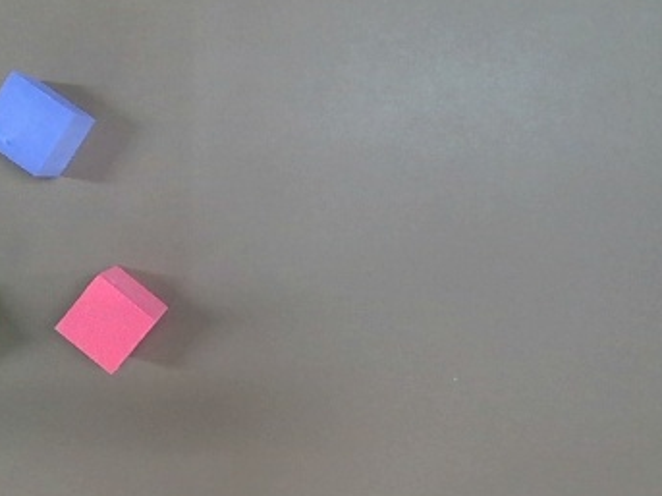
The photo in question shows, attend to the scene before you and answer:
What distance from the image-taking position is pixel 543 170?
65.6 cm

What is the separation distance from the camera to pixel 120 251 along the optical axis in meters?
0.652

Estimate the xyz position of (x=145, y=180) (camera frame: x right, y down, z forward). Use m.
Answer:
(-0.161, -0.058, 0.646)

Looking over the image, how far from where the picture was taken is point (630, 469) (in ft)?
2.244

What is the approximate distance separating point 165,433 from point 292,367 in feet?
0.433

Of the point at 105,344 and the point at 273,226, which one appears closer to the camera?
the point at 105,344

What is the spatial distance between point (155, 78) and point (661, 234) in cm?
45.8

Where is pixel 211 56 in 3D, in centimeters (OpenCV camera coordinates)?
(-10.2, -16.1, 63.8)

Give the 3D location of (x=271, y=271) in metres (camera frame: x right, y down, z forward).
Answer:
(-0.053, 0.021, 0.657)

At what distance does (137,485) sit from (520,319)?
379 mm

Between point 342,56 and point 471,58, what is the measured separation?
0.109 meters

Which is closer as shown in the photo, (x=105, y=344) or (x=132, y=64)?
(x=105, y=344)

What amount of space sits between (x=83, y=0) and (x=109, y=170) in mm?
143

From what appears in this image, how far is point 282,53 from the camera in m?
0.640

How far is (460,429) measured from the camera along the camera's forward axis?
0.675 m

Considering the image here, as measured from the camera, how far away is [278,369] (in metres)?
0.665

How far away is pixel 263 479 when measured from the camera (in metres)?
0.675

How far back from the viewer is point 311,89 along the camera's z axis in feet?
2.111

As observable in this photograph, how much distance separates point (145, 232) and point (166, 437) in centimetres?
18.8

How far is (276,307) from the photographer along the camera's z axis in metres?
0.660
